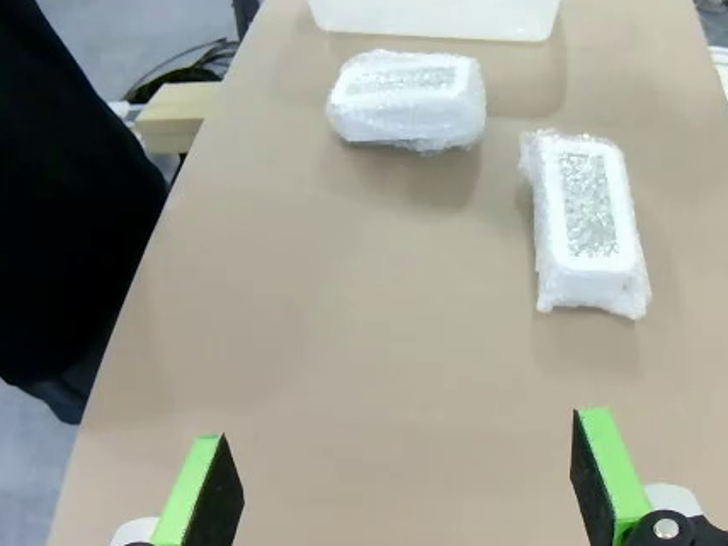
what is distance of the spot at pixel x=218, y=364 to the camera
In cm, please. 51.0 cm
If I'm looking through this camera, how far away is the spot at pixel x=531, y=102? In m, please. 0.633 m
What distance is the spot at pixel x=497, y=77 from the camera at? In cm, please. 66.2 cm
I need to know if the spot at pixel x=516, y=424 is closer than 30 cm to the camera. no
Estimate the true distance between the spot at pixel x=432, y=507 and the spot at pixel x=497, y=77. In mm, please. 467 mm
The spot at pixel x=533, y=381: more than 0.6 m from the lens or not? no
